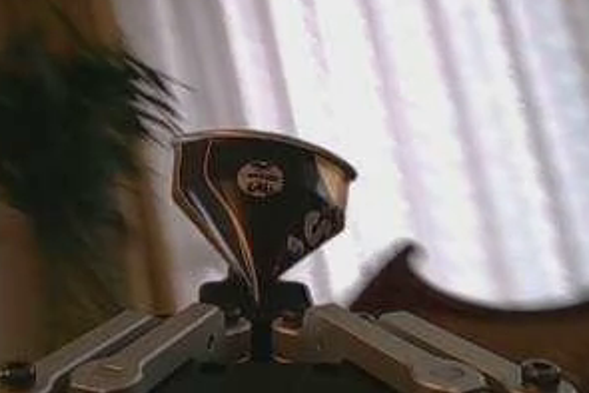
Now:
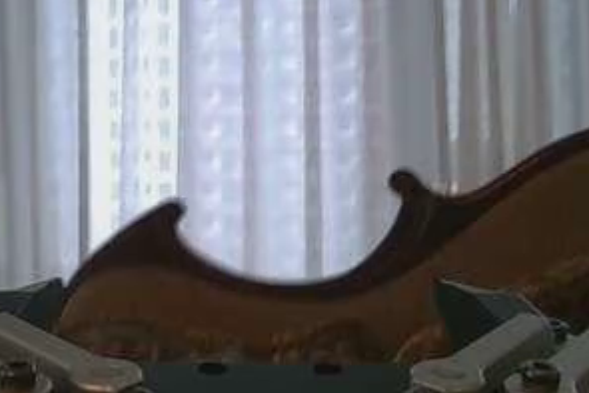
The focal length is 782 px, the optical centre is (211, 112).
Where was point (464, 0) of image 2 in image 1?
out of view
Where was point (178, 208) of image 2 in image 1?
[417, 252]
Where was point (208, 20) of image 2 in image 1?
[406, 66]
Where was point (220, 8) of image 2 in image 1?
[415, 52]
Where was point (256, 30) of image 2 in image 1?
[457, 63]
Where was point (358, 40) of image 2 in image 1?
[571, 50]
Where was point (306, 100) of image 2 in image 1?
[527, 121]
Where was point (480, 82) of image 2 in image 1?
out of view
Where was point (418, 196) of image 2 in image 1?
out of view
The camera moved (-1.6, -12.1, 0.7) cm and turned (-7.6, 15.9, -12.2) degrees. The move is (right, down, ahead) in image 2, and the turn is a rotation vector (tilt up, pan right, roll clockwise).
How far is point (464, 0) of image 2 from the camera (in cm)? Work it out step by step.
Match in image 1: out of view, so can't triangulate
Depth ≈ 222.4 cm
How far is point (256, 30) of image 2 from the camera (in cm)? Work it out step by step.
Match in image 1: (457, 63)
Lens distortion: small
Without the rotation = (457, 63) rotated by (7.6, -15.9, 12.2) degrees = (251, -9)
Parallax in y = -9 - 30 = -39 px
Pixels from centre = -9 - 112 = -121 px
Depth = (focal length * move down - pixels from centre * move ahead) / parallax = (782 * (-12.1) - (-121) * 0.7) / (-39) = (-9462.2 - (-84.7)) / (-39) = -9377.5 / (-39) = 240.4 cm
